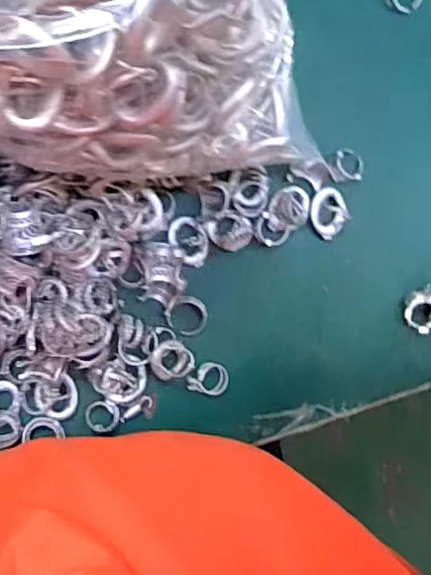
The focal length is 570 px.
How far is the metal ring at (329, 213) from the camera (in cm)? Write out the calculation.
Endpoints: (328, 186), (328, 240)
Actual size ≈ 4.0 cm
Size in pixels = 240 - 186 = 54 px
Distance = focal length * actual size / size in pixels = 570 * 4.0 / 54 = 42.2 cm
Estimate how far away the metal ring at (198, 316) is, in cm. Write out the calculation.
Endpoints: (203, 302), (176, 333)
Actual size ≈ 2.9 cm
Size in pixels = sqrt((203 - 176)^2 + (333 - 302)^2) = 41 px
Distance = focal length * actual size / size in pixels = 570 * 2.9 / 41 = 40.3 cm
